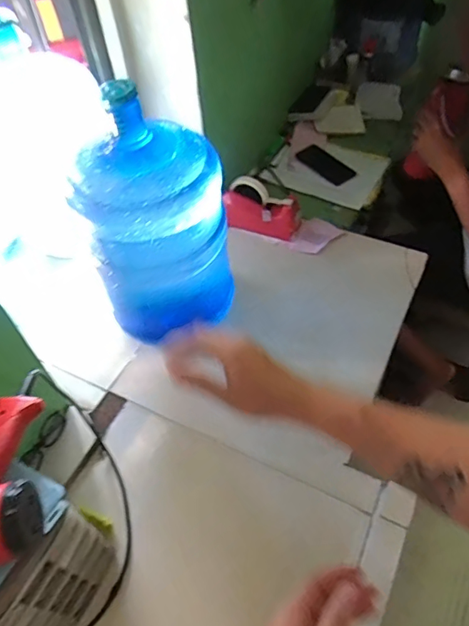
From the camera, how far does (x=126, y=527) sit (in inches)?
30.82

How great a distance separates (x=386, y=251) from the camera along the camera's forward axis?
107.7 cm

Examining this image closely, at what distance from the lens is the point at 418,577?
1137 mm

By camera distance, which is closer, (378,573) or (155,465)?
(378,573)

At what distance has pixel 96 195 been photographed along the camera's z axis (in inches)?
29.06

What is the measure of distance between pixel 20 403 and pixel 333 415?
0.374 metres

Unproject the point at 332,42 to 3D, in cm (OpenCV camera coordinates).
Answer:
(28.1, -77.2, 141.0)

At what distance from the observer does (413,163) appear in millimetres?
1133

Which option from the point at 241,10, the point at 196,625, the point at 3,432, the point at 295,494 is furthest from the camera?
the point at 241,10

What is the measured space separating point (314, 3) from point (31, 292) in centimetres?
105.5

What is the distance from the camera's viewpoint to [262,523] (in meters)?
0.786

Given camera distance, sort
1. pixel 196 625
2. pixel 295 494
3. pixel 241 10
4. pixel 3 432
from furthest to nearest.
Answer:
pixel 241 10, pixel 295 494, pixel 196 625, pixel 3 432

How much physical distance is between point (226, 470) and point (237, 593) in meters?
0.181

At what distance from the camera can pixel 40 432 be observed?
2.782 ft

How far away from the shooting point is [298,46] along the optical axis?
136.9 centimetres

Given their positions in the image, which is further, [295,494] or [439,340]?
[439,340]

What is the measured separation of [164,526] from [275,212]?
26.87 inches

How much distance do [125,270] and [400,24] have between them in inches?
45.43

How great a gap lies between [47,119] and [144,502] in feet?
2.450

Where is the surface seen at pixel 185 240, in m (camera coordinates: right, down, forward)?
(-0.078, -0.114, 0.782)

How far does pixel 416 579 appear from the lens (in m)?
1.136

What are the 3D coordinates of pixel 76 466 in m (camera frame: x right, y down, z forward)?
(-0.270, 0.261, 0.844)

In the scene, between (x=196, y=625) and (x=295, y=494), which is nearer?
(x=196, y=625)
